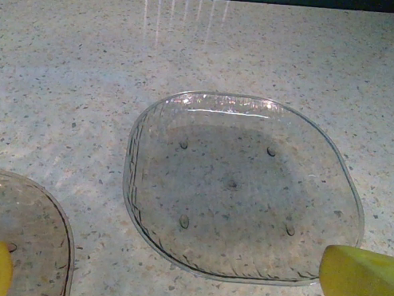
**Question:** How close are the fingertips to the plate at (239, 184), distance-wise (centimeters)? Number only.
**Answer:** 13.0

